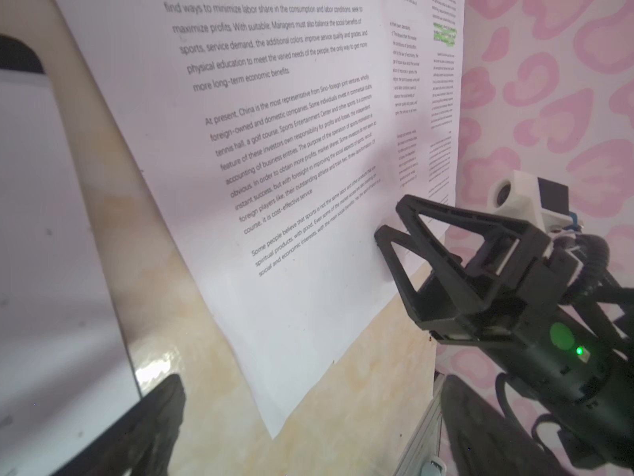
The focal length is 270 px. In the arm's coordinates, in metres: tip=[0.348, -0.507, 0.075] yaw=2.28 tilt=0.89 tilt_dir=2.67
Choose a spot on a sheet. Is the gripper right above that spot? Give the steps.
Sheet: at (38, 384)
Going straight down, the gripper lands at: (214, 331)
Gap right in the image ≈ -0.062 m
Gap up in the image ≈ 0.008 m, after correcting for the viewing angle (in raw pixels, the point is below the landing spot)
Image right, in the arm's axes = (cos(yaw), sin(yaw)) = (cos(2.28), sin(2.28)) = (-0.651, 0.759)
Image up, in the arm's axes = (-sin(yaw), cos(yaw)) = (-0.759, -0.651)
Move = gap right * image right + gap up * image up = -0.062 * (-0.651, 0.759) + 0.008 * (-0.759, -0.651) = (0.034, -0.052) m
Goal = tip + move = (0.348, -0.507) + (0.034, -0.052) = (0.382, -0.559) m
Length of the move = sqrt(0.034^2 + (-0.052)^2) = 0.062 m
Lined up (within 0.02 m)? 0.062 >= 0.02, so no
